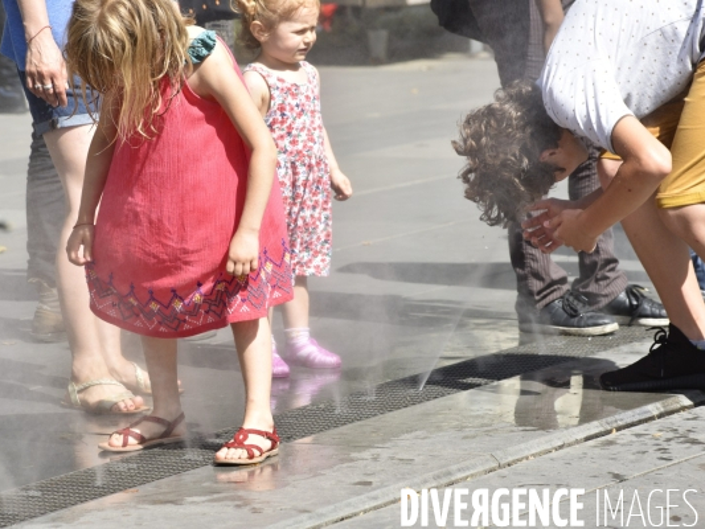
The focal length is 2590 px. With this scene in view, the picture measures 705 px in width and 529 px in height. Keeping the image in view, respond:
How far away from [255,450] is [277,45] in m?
2.17

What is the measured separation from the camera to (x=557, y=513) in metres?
5.71

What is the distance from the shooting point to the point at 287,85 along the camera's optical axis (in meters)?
8.45

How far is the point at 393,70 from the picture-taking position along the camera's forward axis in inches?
1077

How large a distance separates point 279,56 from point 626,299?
6.13ft

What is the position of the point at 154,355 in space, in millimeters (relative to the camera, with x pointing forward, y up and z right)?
(7050, -247, -540)

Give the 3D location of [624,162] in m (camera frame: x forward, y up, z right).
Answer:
(6.78, 0.27, 0.71)

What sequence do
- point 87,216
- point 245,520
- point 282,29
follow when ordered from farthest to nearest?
point 282,29
point 87,216
point 245,520

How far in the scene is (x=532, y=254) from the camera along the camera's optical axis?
30.5 ft

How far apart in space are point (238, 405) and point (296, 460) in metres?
1.29

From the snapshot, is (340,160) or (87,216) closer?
(87,216)

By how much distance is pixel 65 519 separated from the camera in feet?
19.0

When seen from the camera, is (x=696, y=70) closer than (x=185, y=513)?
No

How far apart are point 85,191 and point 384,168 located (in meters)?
9.77

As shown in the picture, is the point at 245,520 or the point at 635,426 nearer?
the point at 245,520

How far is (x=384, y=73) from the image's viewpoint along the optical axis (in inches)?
1065

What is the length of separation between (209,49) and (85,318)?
1.51 meters

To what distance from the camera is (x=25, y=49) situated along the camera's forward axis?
7.78 m

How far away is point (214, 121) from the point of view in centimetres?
670

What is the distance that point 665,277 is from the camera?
7.62 meters

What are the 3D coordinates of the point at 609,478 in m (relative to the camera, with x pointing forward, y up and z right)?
(6.17, -0.51, 0.61)

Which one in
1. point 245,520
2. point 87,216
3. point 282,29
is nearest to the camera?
point 245,520

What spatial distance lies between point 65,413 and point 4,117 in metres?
15.0
